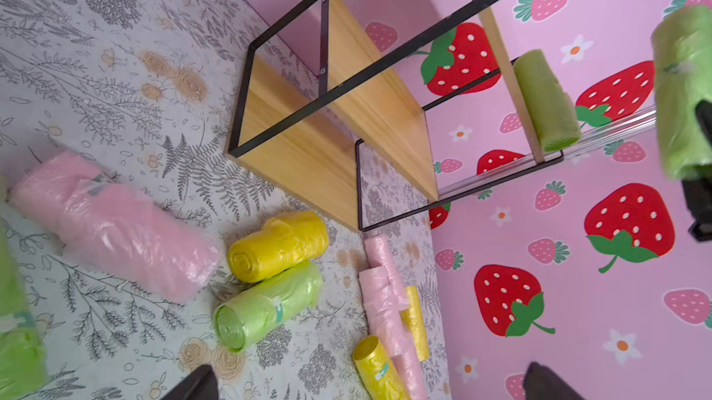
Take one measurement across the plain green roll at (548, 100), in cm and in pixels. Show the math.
Real span ≈ 13.7 cm
Edge pixels: (531, 51), (565, 148)
Apparent span = √((565 - 531)² + (148 - 51)²) = 103 px
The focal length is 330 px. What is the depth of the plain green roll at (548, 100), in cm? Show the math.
Distance from the camera = focal length · real span / apparent span = 330 · 13.7 / 103 = 43.9 cm
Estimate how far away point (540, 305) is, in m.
0.773
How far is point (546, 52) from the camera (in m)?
0.675
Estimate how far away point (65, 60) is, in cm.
30.4
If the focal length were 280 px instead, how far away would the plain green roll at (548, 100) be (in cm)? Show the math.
Distance from the camera = focal length · real span / apparent span = 280 · 13.7 / 103 = 37.2 cm
